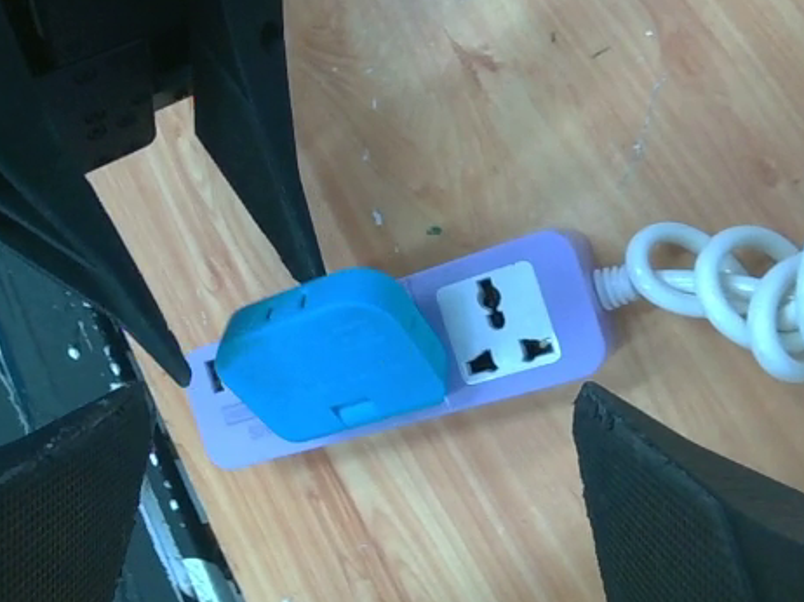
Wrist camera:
What left-right shift would put the TCP in line with the lilac block at (242, 444)? No need to be exact.
left: 5 cm
The lilac block at (242, 444): still ahead of the fingertips after they advance 20 cm in the direction they face?
nope
Give me the fingertip distance to the blue adapter at (329, 361). No need to be exact.
around 8 cm
